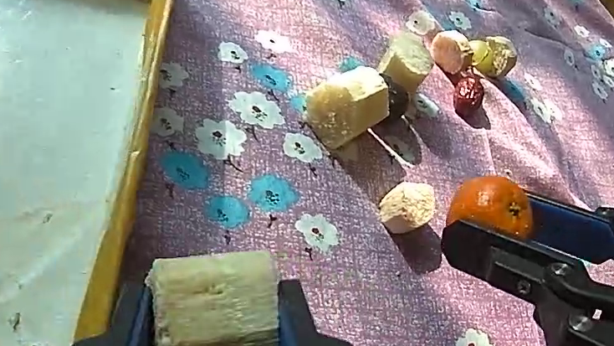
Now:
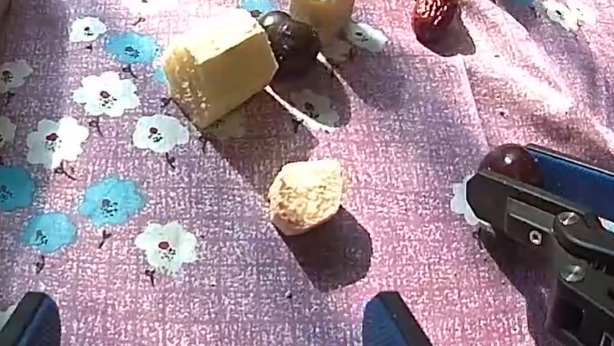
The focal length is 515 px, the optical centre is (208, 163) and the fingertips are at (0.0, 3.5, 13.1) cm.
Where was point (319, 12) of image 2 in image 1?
[409, 81]
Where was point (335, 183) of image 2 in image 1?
[431, 200]
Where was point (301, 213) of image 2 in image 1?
[414, 216]
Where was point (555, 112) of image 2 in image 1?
[543, 177]
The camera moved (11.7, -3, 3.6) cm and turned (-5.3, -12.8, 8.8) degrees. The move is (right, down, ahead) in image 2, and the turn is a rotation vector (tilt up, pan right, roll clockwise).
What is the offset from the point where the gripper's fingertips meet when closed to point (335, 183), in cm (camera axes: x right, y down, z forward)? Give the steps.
In image 1: (431, 200)
Lens distortion: too large to triangulate
Depth: about 17.1 cm
Right of the camera = (x - centre x) * depth / focal length = (335 - 208) * 17.1 / 515 = 4.2 cm
Down from the camera = (y - centre y) * depth / focal length = (183 - 163) * 17.1 / 515 = 0.7 cm
Offset = (right, down, depth) - fingertips = (4.2, 0.7, 17.1) - (0.0, 3.5, 13.1) = (4.2, -2.8, 4.0) cm
Would the fingertips close on that exact spot? no
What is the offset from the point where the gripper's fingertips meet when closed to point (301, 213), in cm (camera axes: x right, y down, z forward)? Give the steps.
In image 1: (414, 216)
Lens distortion: too large to triangulate
Depth: about 16.7 cm
Right of the camera = (x - centre x) * depth / focal length = (301 - 208) * 16.7 / 515 = 3.0 cm
Down from the camera = (y - centre y) * depth / focal length = (213 - 163) * 16.7 / 515 = 1.6 cm
Offset = (right, down, depth) - fingertips = (3.0, 1.6, 16.7) - (0.0, 3.5, 13.1) = (3.0, -1.9, 3.6) cm
Would the fingertips close on that exact spot? no
